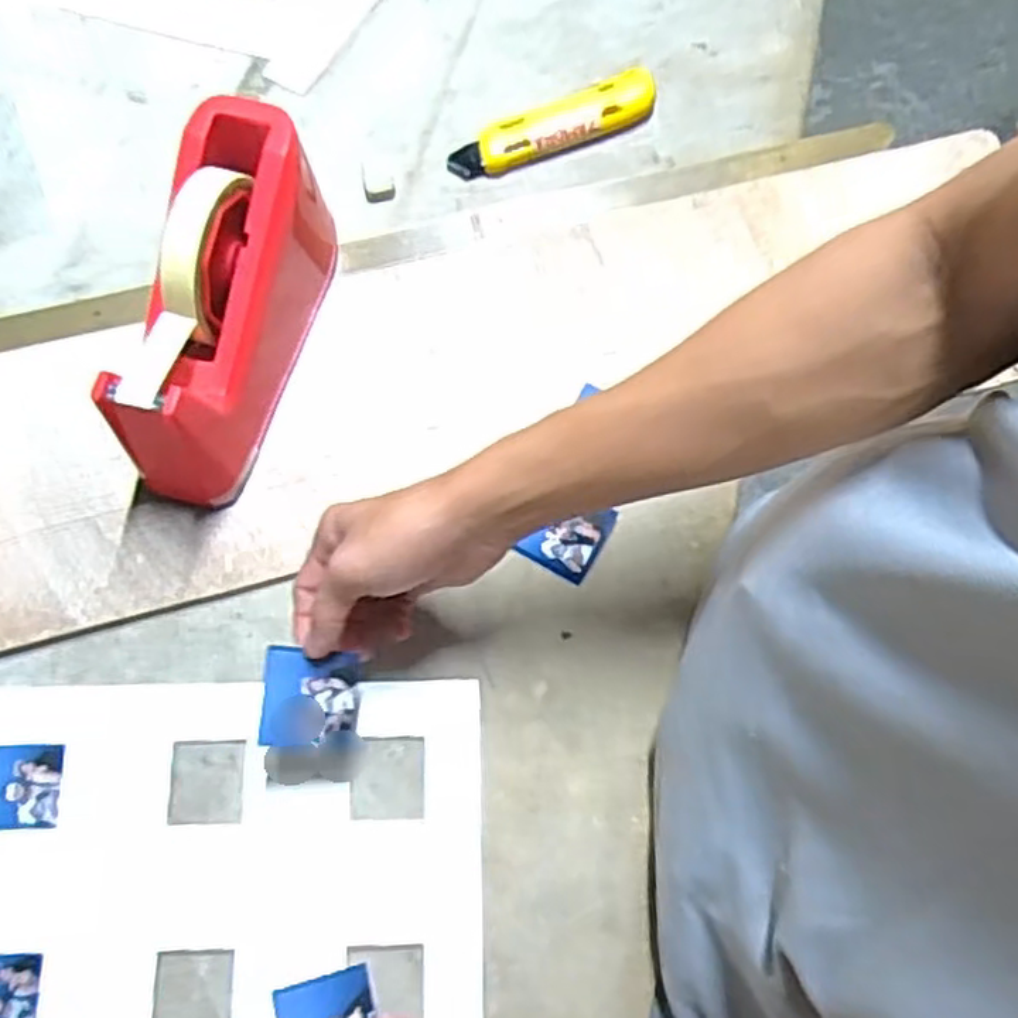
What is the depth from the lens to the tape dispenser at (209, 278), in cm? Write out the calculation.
Edges: (287, 114), (152, 494)
True span across the line of sight ≈ 22.6 cm
Apparent span = √((287 - 152)² + (494 - 114)²) = 403 px
Focal length ≈ 930 px
Depth = focal length · true span / apparent span = 930 · 22.6 / 403 = 52.2 cm
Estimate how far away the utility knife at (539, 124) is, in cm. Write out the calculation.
Edges: (449, 171), (656, 88)
True span across the line of sight ≈ 15.1 cm
Apparent span = √((656 - 449)² + (171 - 88)²) = 223 px
Depth = focal length · true span / apparent span = 930 · 15.1 / 223 = 63.0 cm
